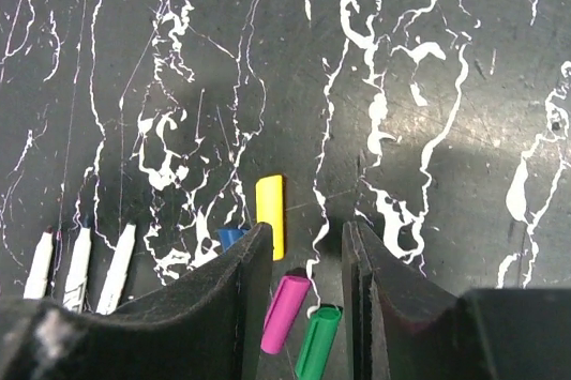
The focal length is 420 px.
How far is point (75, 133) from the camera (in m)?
0.24
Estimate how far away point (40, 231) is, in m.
0.25
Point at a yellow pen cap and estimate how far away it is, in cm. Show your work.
Position in the image: (270, 187)
Edge pixels: (257, 218), (283, 217)
Apparent size = sqrt((283 - 257)**2 + (218 - 217)**2) = 26 px
Actual size ~ 1.3 cm
Depth = focal length * actual size / apparent size = 420 * 1.3 / 26 = 21.0 cm
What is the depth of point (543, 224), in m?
0.19
